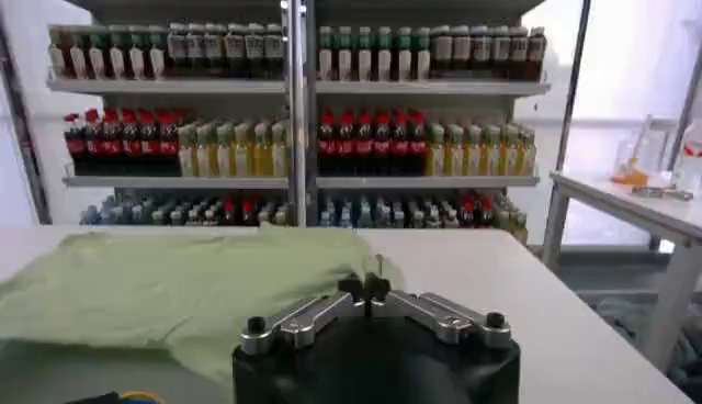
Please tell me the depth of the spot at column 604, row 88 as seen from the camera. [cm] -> about 197.4 cm
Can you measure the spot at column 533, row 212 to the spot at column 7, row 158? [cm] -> about 298.1 cm
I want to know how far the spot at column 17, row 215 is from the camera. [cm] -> about 213.0 cm
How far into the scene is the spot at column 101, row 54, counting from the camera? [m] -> about 1.337 m
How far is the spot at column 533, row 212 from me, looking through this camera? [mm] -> about 2016 mm
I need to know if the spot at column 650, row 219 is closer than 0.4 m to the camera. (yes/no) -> no
